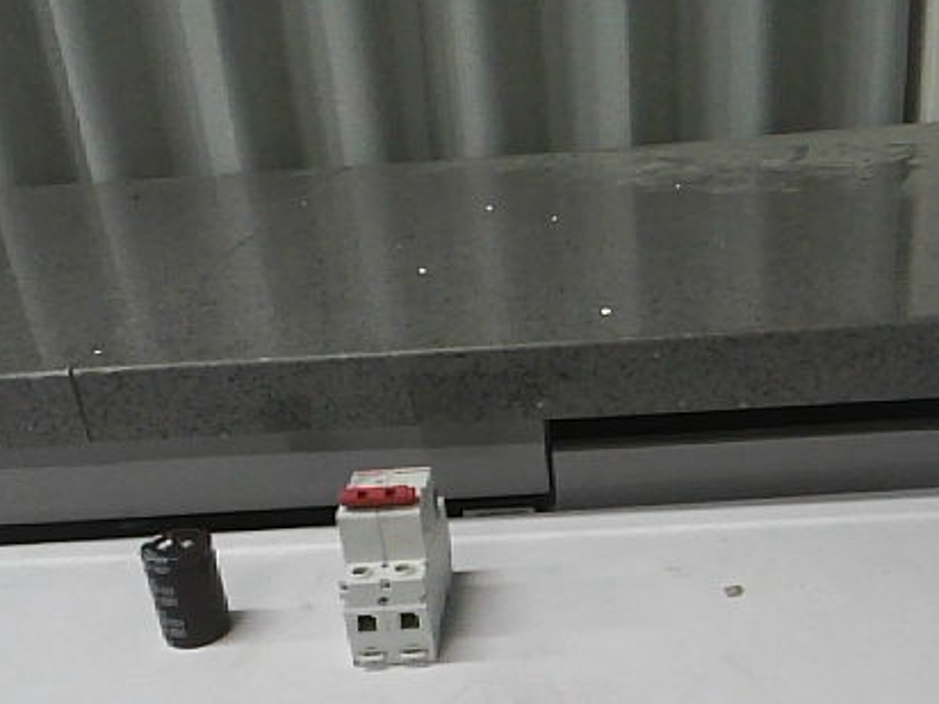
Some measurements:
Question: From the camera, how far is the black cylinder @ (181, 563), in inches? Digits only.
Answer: 19.1

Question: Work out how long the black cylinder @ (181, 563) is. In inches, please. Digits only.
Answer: 2.1

